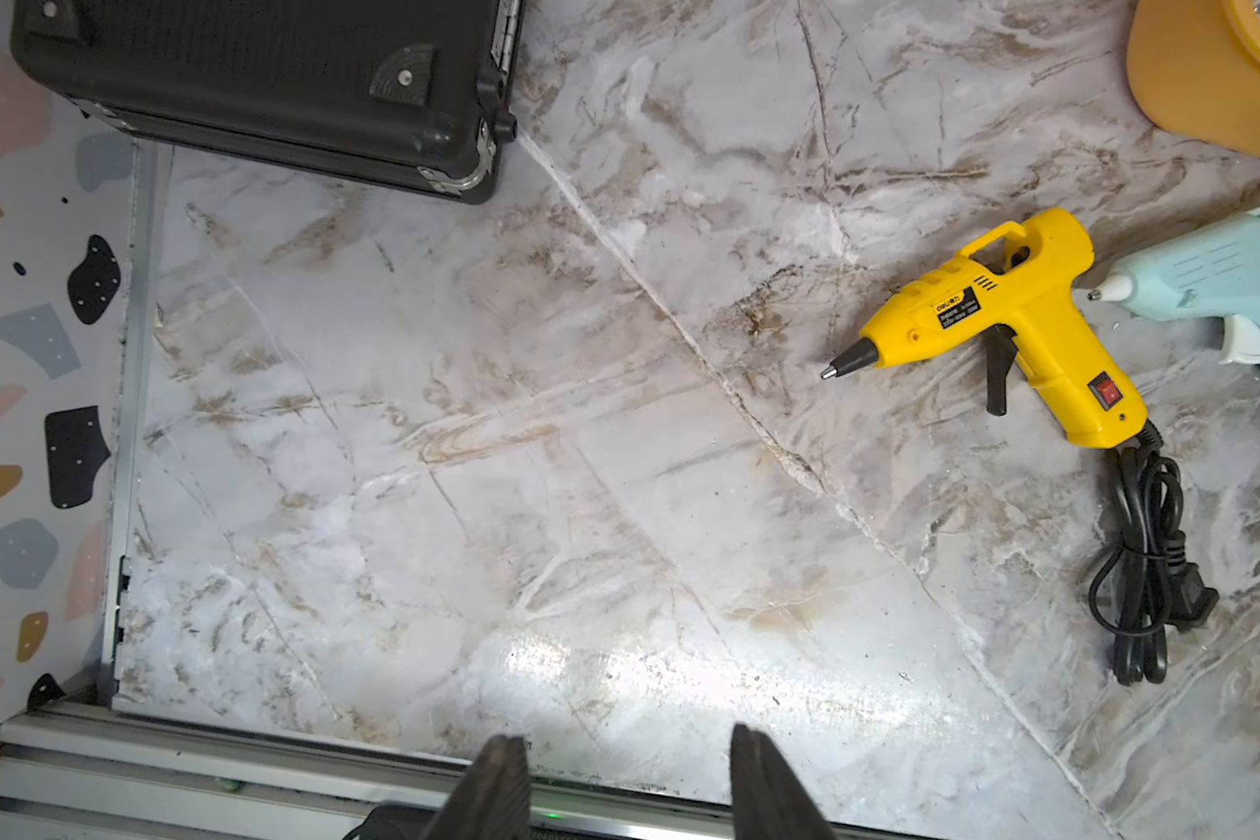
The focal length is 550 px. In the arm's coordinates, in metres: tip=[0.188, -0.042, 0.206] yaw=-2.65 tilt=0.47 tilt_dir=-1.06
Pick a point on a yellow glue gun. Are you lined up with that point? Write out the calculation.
Yellow glue gun: pixel (1012, 304)
Where the gripper would land: (636, 550)
Offset right in the picture ~ 0.179 m
Offset up in the picture ~ 0.115 m
Picture right, in the arm's axes = (cos(yaw), sin(yaw)) = (cos(-2.65), sin(-2.65)) = (-0.882, -0.472)
Picture up, in the arm's axes = (-sin(yaw), cos(yaw)) = (0.472, -0.882)
Move = offset right * picture right + offset up * picture up = 0.179 * (-0.882, -0.472) + 0.115 * (0.472, -0.882) = (-0.104, -0.186) m
Target = tip + move = (0.188, -0.042) + (-0.104, -0.186) = (0.084, -0.228) m
Length of the move = sqrt((-0.104)**2 + (-0.186)**2) = 0.213 m
Lined up (within 0.02 m)? 0.213 >= 0.02, so no
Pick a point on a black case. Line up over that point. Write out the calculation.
Black case: pixel (319, 57)
Where the gripper would land: (636, 550)
Offset right in the picture ~ -0.134 m
Offset up in the picture ~ 0.209 m
Picture right, in the arm's axes = (cos(yaw), sin(yaw)) = (cos(-2.65), sin(-2.65)) = (-0.882, -0.472)
Picture up, in the arm's axes = (-sin(yaw), cos(yaw)) = (0.472, -0.882)
Move = offset right * picture right + offset up * picture up = -0.134 * (-0.882, -0.472) + 0.209 * (0.472, -0.882) = (0.217, -0.121) m
Target = tip + move = (0.188, -0.042) + (0.217, -0.121) = (0.405, -0.163) m
Length of the move = sqrt(0.217**2 + (-0.121)**2) = 0.248 m
Already lined up (within 0.02 m)? 0.248 >= 0.02, so no
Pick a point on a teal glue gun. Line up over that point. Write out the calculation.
Teal glue gun: pixel (1240, 270)
Where the gripper would land: (636, 550)
Offset right in the picture ~ 0.280 m
Offset up in the picture ~ 0.128 m
Picture right, in the arm's axes = (cos(yaw), sin(yaw)) = (cos(-2.65), sin(-2.65)) = (-0.882, -0.472)
Picture up, in the arm's axes = (-sin(yaw), cos(yaw)) = (0.472, -0.882)
Move = offset right * picture right + offset up * picture up = 0.280 * (-0.882, -0.472) + 0.128 * (0.472, -0.882) = (-0.187, -0.245) m
Target = tip + move = (0.188, -0.042) + (-0.187, -0.245) = (0.001, -0.287) m
Length of the move = sqrt((-0.187)**2 + (-0.245)**2) = 0.308 m
Already lined up (within 0.02 m)? 0.308 >= 0.02, so no
